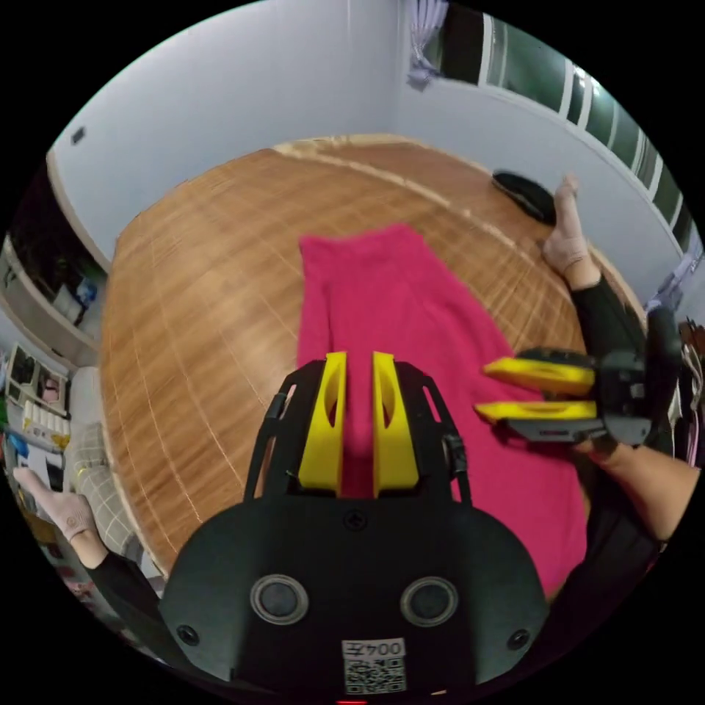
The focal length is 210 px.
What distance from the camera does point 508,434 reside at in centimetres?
23.8

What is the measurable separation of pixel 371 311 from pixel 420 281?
0.358 ft

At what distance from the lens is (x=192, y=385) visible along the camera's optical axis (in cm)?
26.1

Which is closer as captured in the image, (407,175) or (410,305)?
(410,305)

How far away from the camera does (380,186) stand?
522 mm

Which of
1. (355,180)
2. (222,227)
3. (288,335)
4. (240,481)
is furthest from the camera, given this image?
(355,180)

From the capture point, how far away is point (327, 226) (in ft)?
1.366

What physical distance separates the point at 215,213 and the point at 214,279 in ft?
1.233

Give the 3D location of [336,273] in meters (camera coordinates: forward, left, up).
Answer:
(0.335, 0.031, 0.146)

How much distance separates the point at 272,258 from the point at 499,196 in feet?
3.313

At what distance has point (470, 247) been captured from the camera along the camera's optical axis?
41.0 cm

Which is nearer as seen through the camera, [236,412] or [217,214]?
[236,412]

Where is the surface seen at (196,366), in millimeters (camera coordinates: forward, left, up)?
(274, 252, -10)

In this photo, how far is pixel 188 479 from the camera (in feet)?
0.667

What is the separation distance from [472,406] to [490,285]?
10.62 inches

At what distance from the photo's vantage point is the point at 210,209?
500mm

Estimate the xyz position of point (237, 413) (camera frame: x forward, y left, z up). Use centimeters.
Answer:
(25.1, 16.0, -7.2)

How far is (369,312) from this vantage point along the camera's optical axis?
1.007ft

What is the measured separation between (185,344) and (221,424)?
16.6cm

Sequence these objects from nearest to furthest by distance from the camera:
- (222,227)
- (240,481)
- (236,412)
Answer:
(240,481)
(236,412)
(222,227)

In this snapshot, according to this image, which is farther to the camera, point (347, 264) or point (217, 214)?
point (217, 214)

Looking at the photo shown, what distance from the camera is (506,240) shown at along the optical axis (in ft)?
1.470

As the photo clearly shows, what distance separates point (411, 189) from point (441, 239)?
303mm
